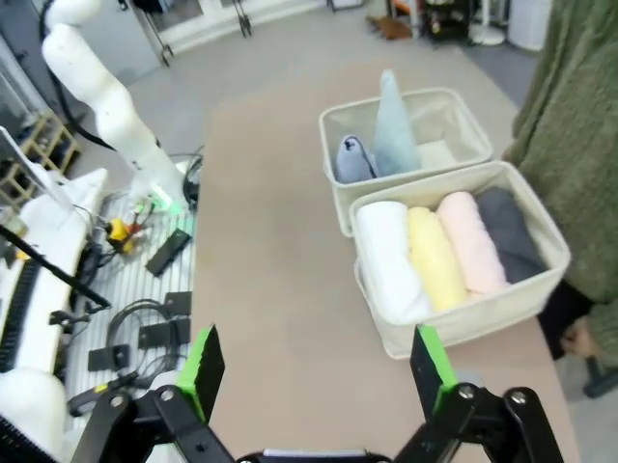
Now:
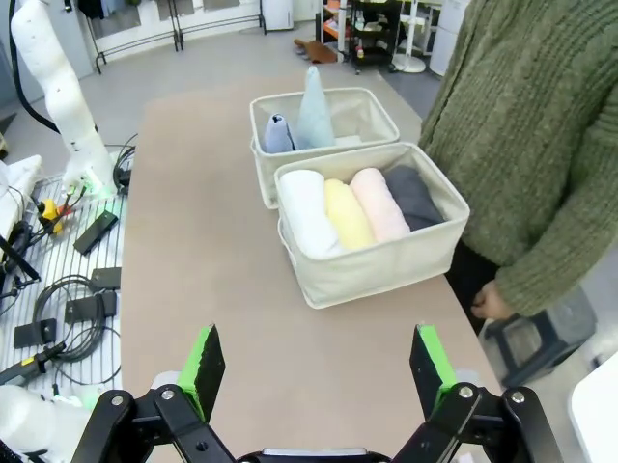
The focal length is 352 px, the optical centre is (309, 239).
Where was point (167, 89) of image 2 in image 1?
[239, 77]
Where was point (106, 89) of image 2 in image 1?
[174, 84]
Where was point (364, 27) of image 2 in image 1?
[436, 1]
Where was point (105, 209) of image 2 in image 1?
[177, 227]
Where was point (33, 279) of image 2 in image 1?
[103, 306]
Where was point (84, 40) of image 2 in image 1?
[146, 34]
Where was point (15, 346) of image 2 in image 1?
[90, 369]
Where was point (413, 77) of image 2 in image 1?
[493, 50]
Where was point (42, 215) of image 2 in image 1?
[110, 236]
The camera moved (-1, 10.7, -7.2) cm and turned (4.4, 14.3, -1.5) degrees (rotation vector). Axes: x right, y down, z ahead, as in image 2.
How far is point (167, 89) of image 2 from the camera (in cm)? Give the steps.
In image 1: (239, 77)
Lens distortion: too large to triangulate
Depth by eye ≈ 285.9 cm
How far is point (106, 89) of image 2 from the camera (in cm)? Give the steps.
In image 1: (174, 84)
Lens distortion: too large to triangulate
Depth by eye ≈ 301.8 cm
